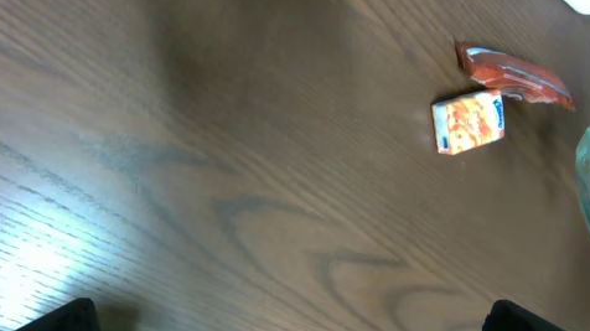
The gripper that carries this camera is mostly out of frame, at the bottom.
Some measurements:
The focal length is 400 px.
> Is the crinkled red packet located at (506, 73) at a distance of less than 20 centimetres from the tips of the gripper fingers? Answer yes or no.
no
